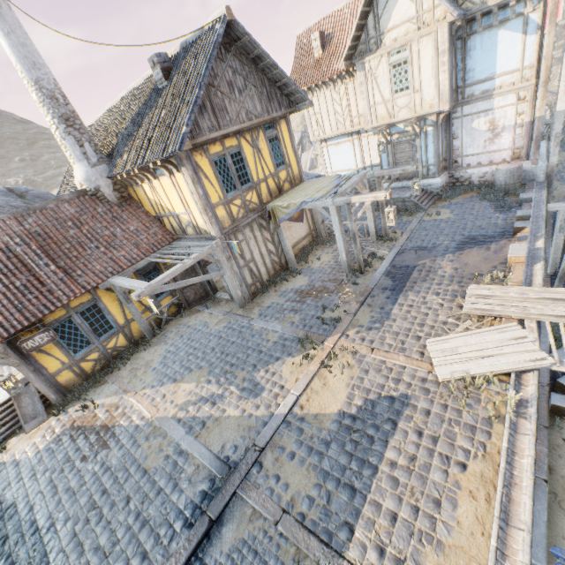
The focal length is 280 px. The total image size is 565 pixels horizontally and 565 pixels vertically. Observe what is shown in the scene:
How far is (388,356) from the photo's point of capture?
711 cm

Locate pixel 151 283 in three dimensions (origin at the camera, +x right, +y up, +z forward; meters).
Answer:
(-3.79, -0.04, 8.17)

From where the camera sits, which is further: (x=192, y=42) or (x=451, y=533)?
(x=192, y=42)

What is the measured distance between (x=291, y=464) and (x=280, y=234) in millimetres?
8580

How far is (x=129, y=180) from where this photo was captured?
10.9 metres

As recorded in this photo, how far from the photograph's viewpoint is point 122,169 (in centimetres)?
1015

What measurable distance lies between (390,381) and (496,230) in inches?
312

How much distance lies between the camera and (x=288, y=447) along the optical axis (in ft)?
19.4

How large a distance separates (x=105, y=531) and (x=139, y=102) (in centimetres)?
1337

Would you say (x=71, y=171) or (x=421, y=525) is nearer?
(x=421, y=525)

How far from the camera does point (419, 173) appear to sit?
14.7 metres

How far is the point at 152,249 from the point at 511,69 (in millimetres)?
16160

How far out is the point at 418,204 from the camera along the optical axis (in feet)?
45.5

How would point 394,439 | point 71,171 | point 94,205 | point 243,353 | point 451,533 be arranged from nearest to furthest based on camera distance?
point 451,533, point 394,439, point 243,353, point 94,205, point 71,171

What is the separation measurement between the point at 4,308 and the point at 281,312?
8316mm

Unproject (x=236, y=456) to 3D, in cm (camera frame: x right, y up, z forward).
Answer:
(-100, -376, 609)

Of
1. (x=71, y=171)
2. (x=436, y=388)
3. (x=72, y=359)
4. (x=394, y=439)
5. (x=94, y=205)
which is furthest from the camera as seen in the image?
(x=71, y=171)

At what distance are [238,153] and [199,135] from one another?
6.05 feet

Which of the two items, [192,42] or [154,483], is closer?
[154,483]

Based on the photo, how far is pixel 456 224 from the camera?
11734 mm

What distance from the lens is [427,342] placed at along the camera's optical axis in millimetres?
6992

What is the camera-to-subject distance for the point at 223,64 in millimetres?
9148

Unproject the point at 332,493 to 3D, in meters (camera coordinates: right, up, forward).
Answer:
(0.88, -3.72, 4.99)
